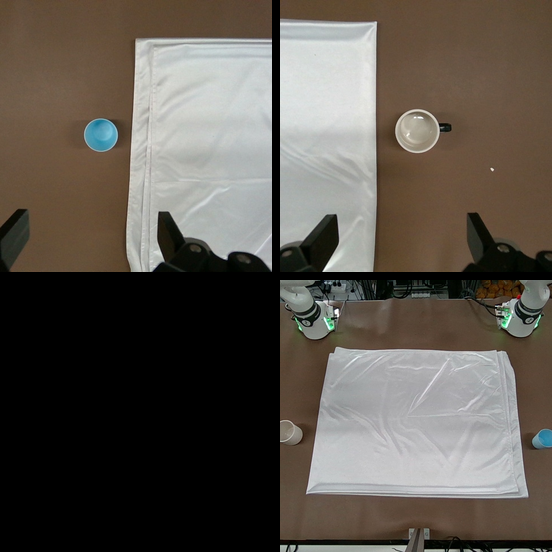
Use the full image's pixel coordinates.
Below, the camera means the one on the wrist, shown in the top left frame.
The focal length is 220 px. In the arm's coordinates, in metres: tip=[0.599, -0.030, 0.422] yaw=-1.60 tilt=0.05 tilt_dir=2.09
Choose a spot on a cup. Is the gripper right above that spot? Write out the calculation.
Cup: at (101, 135)
Where the gripper would land: (109, 146)
Gap right in the picture ≈ -0.023 m
Gap up in the picture ≈ 0.024 m
Picture right, in the arm's axes = (cos(yaw), sin(yaw)) = (cos(-1.60), sin(-1.60)) = (-0.029, -1.000)
Picture up, in the arm's axes = (-sin(yaw), cos(yaw)) = (1.000, -0.029)
Move = gap right × picture right + gap up × picture up = -0.023 × (-0.029, -1.000) + 0.024 × (1.000, -0.029) = (0.025, 0.022) m
New position = tip + move = (0.599, -0.030) + (0.025, 0.022) = (0.624, -0.008) m
Distance to move = √(0.025² + 0.022²) = 0.033 m
Lined up (within 0.02 m)? 0.033 ≥ 0.02, so no
